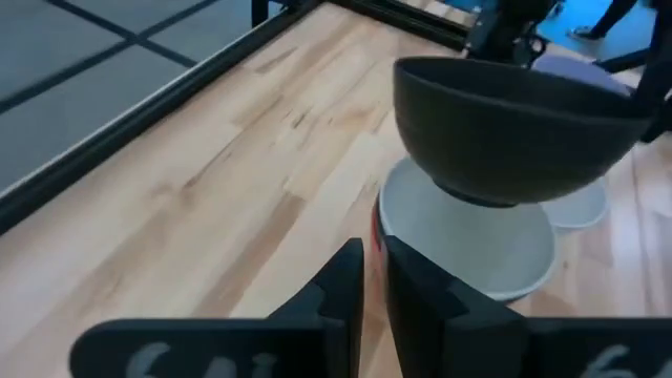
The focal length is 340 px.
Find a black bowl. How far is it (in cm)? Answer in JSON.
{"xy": [515, 131], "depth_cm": 15.8}
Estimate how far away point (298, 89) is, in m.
0.518
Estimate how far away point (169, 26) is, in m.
2.075
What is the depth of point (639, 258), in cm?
41.5
